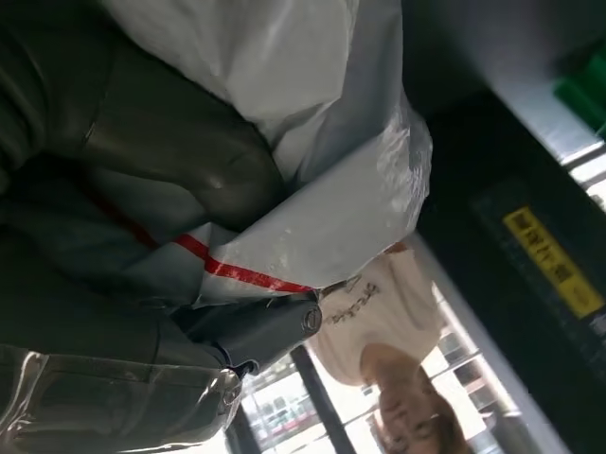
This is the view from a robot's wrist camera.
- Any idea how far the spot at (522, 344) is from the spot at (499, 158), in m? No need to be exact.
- approx. 0.16 metres
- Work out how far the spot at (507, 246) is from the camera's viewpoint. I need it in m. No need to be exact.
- approx. 0.33 metres
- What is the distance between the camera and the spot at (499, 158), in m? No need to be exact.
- approx. 0.36 metres
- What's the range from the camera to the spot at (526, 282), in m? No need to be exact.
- approx. 0.32 metres
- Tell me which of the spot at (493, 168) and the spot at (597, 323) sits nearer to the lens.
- the spot at (597, 323)
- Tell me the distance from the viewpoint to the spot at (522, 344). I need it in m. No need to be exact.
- approx. 0.30 metres
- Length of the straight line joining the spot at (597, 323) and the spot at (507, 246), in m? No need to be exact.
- approx. 0.08 metres
